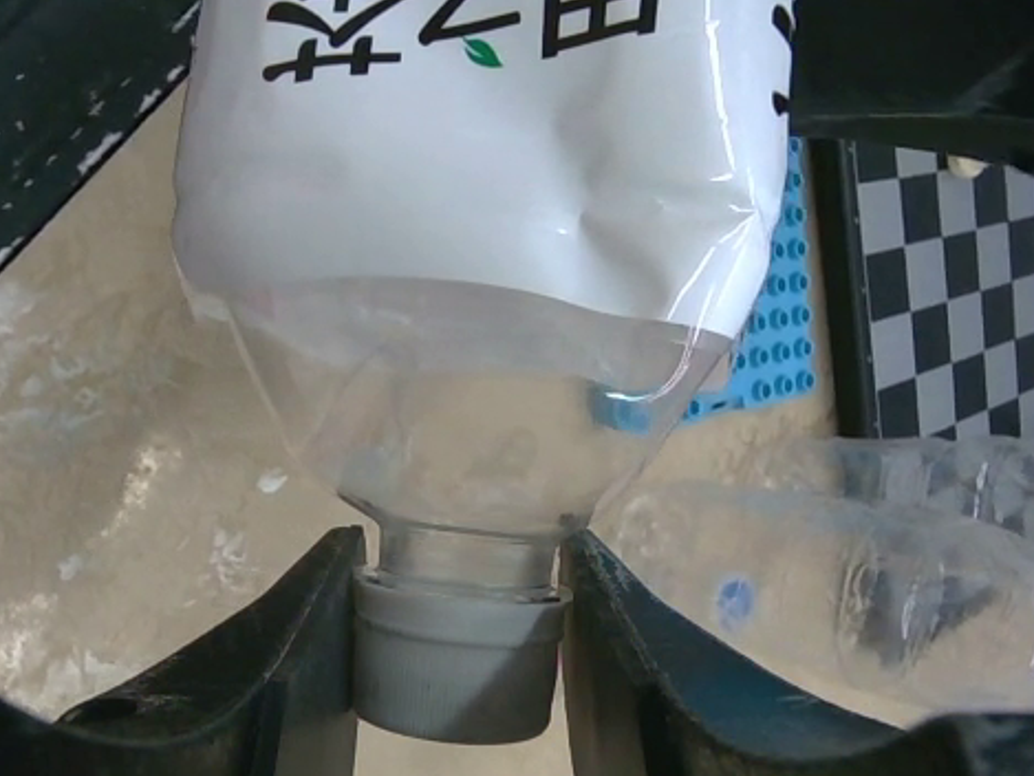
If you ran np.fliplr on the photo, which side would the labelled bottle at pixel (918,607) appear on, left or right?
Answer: left
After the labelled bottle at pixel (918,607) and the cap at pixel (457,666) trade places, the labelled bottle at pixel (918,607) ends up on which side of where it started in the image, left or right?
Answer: left
